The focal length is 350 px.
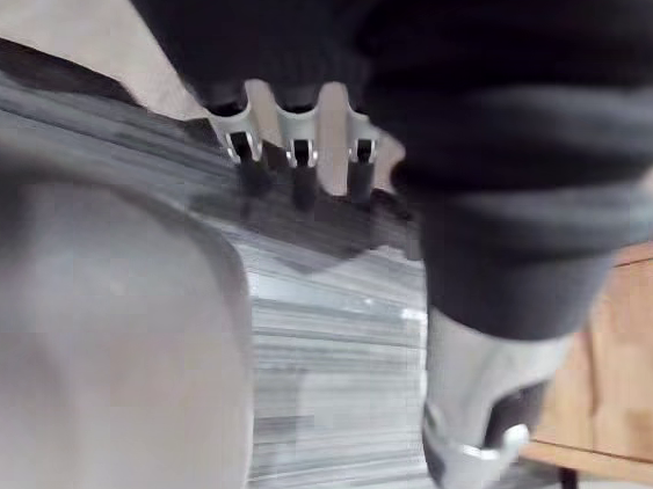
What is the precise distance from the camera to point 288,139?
5.92 inches

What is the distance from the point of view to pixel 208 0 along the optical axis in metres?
0.065

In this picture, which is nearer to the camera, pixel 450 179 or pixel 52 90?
pixel 450 179

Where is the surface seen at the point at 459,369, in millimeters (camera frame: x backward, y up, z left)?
(-68, -25, -27)

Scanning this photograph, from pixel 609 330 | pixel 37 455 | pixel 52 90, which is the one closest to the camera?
pixel 37 455

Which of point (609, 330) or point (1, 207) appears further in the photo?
point (609, 330)

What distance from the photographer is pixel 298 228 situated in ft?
2.147

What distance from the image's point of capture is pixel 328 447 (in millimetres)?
585

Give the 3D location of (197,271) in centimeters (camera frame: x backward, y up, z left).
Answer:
(-17.7, -1.4, 6.4)

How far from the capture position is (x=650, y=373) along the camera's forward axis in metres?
0.595

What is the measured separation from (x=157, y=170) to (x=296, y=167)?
0.476 metres

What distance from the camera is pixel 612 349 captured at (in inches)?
25.82

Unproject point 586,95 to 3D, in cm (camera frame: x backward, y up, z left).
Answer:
(-4.5, 1.9, -3.4)

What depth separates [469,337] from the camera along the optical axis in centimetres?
6.4

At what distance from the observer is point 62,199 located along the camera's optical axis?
0.146m

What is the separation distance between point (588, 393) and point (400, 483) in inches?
16.55

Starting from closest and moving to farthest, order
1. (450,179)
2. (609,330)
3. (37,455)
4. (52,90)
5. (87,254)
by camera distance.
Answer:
(450,179) → (37,455) → (87,254) → (52,90) → (609,330)

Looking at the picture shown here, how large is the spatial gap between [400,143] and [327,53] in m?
0.026

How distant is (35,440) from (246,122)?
0.431 ft

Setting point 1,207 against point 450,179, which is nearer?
point 450,179

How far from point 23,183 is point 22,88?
20.27 inches

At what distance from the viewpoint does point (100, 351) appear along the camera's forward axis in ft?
0.467

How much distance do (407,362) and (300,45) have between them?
711 millimetres
